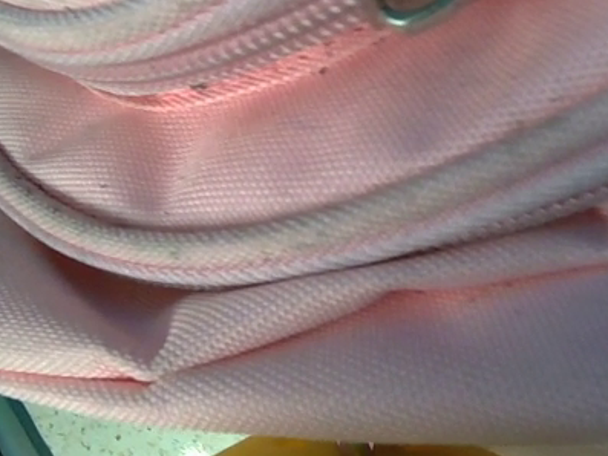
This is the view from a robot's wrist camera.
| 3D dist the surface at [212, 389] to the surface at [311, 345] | 12 mm |
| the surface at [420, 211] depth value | 62 mm |
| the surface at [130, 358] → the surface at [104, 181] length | 22 mm |
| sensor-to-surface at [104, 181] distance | 76 mm |
